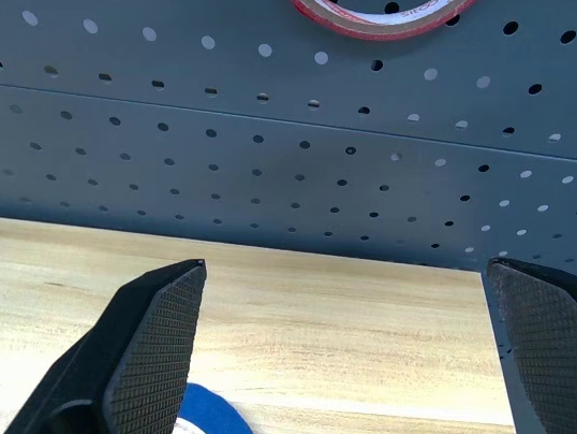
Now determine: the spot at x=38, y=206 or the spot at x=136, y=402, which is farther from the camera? I'd go with the spot at x=38, y=206.
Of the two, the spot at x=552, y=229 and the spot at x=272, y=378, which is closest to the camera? the spot at x=272, y=378
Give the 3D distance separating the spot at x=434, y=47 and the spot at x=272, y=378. Just about 6.7 inches.
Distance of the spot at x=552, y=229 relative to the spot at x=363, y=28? Roughly 7.3 inches in a straight line.
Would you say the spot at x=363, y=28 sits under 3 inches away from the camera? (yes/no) no
